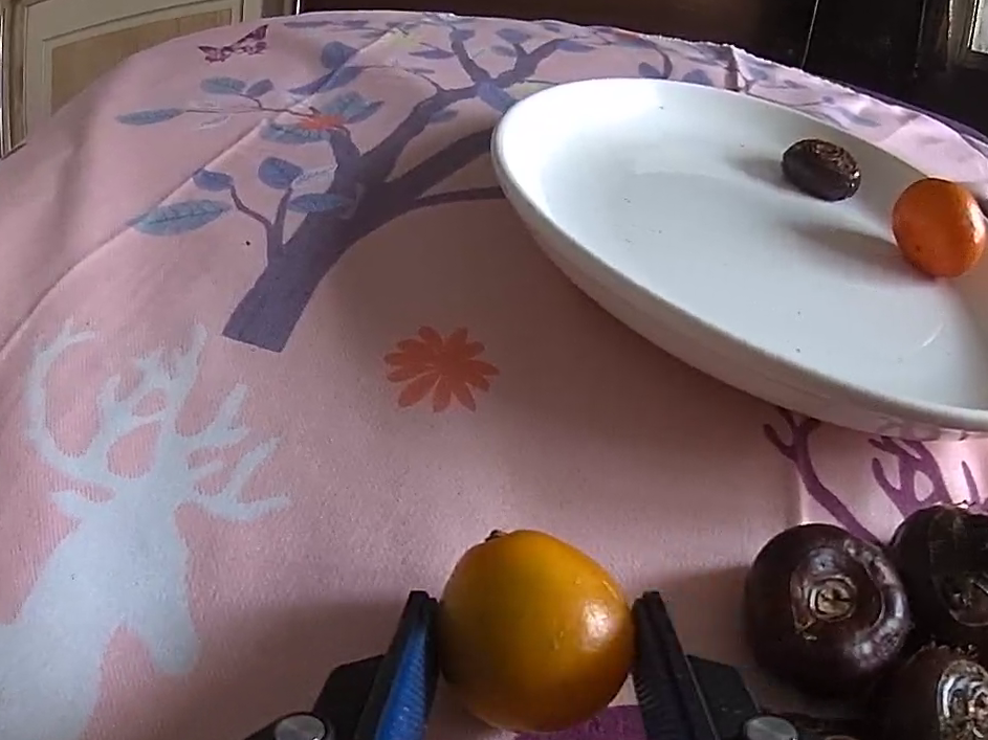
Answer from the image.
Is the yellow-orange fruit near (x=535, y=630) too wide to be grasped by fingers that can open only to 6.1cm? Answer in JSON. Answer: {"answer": false}
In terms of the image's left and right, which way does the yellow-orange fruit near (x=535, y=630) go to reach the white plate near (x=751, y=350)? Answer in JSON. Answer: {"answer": "right"}
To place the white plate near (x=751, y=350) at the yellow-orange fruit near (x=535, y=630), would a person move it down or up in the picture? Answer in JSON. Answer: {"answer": "down"}
